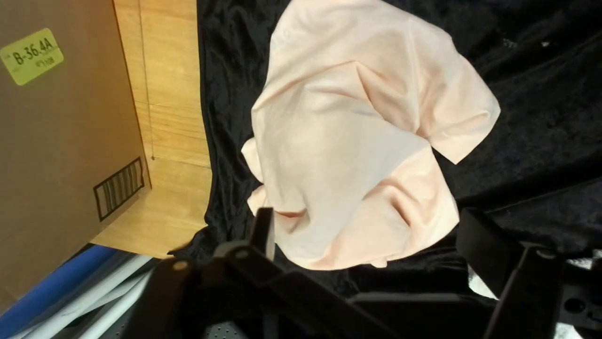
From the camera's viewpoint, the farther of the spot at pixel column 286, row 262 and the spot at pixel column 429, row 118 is the spot at pixel column 286, row 262.
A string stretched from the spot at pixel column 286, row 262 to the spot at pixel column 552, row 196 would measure 29.0 centimetres.
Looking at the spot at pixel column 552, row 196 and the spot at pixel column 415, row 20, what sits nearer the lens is the spot at pixel column 415, row 20.
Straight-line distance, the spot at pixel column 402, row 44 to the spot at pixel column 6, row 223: 31.4 centimetres.
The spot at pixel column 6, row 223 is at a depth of 24.3 centimetres.
